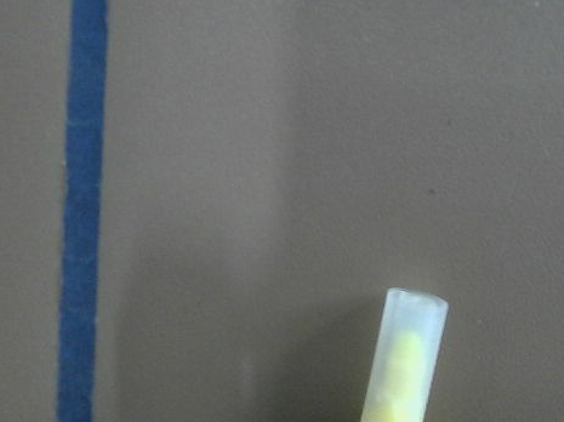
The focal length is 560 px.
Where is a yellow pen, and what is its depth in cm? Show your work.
Pixel: (415, 314)
Edge pixels: (370, 377), (428, 389)
Span in the image = sqrt((428 - 370)^2 + (389 - 377)^2) = 59 px
Actual span: about 1.5 cm
Distance = focal length * actual span / span in the image = 560 * 1.5 / 59 = 14.2 cm
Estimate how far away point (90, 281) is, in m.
0.152
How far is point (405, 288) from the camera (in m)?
0.152
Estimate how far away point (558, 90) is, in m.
0.149
